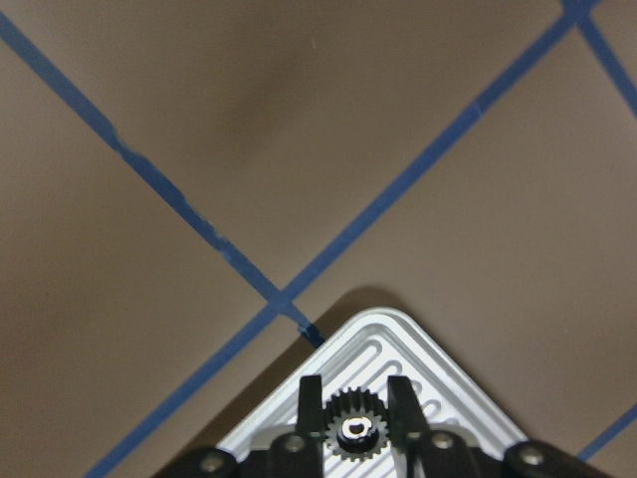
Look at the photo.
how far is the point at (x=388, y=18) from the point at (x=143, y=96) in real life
141 millimeters
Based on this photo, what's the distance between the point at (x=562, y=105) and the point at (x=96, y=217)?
280 millimeters
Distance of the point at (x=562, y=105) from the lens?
274 millimeters
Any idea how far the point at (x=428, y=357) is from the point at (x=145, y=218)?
194 millimeters
